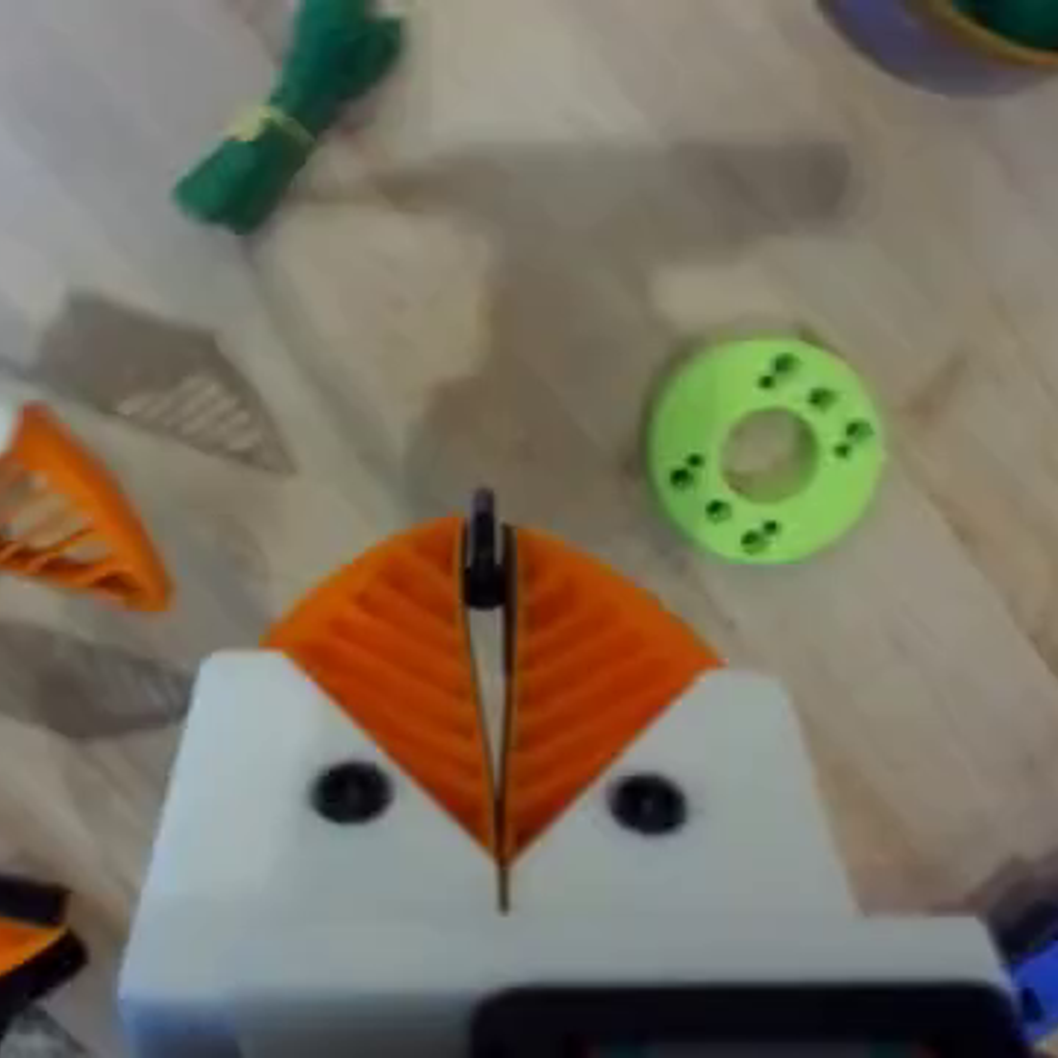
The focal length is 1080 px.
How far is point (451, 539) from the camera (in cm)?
18.3
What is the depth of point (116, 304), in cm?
40.6
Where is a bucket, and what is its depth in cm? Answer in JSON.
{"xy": [983, 57], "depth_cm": 31.0}
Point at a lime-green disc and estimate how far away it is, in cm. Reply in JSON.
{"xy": [747, 377], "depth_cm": 40.1}
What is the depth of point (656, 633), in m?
0.17
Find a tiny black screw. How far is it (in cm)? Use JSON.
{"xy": [348, 789], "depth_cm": 14.0}
